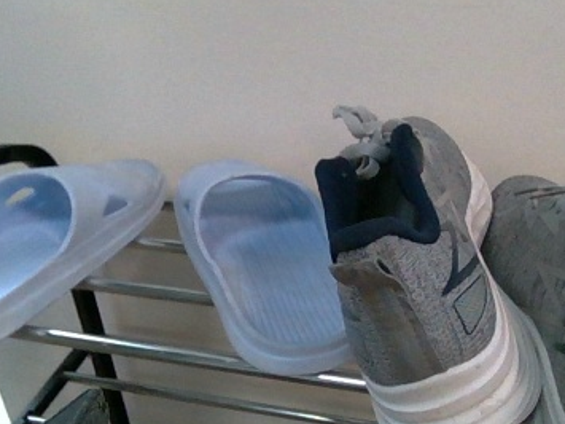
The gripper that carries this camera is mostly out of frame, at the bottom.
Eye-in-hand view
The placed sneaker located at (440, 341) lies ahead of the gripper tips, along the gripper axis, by 130 mm.
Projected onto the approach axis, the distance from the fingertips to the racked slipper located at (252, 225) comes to 337 mm.
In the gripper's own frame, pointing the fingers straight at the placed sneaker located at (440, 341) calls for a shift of 40 mm to the right and 83 mm down.
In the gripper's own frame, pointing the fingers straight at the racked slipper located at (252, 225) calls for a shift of 57 mm to the left and 133 mm down.
